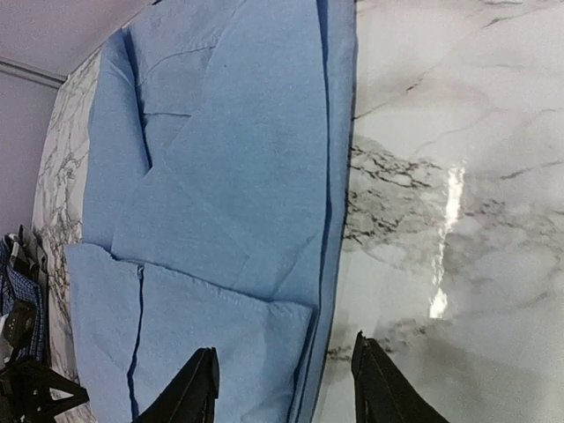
Starting from the current fingertip position, how should the arm move in the gripper frame to reach the blue cloth near (240,85)? 0.019 metres left, then 0.080 metres up, then 0.100 metres forward
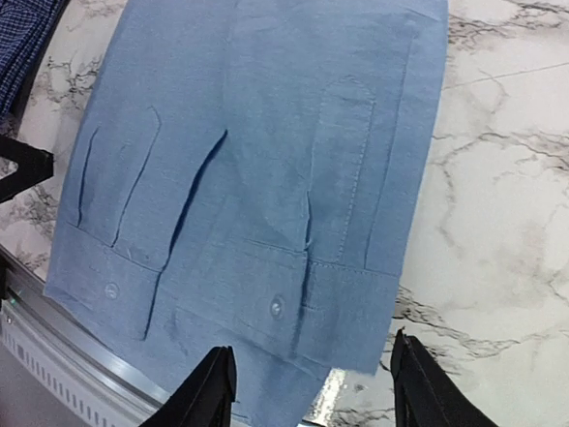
Starting from the current fingertip position, how should the arm move in the gripper frame to reach the blue cloth near (244,177)? 0.034 metres left, then 0.010 metres up, then 0.118 metres forward
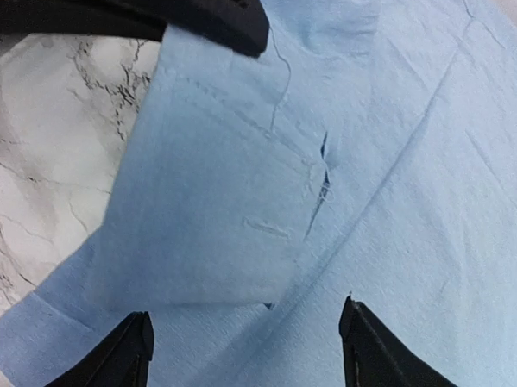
Starting from the current fingertip position, how should the arm move in the gripper frame to reach the cloth near (396,98)? 0.109 metres right, then 0.058 metres up, then 0.122 metres forward
